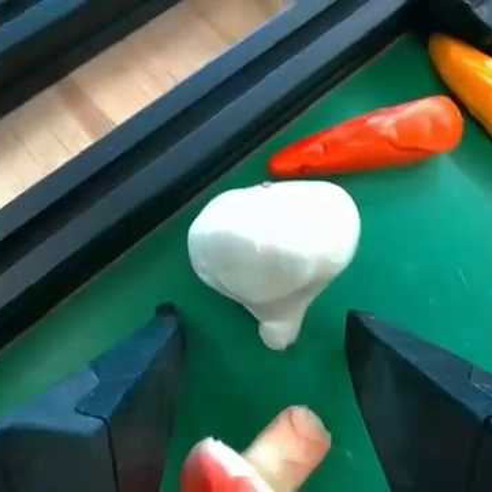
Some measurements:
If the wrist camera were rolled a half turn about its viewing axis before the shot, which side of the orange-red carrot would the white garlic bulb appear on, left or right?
Right.
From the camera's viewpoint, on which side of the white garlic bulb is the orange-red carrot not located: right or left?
Left.
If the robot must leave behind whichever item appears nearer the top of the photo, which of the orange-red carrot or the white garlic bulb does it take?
The white garlic bulb.
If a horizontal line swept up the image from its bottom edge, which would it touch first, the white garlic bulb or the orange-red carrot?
The white garlic bulb.
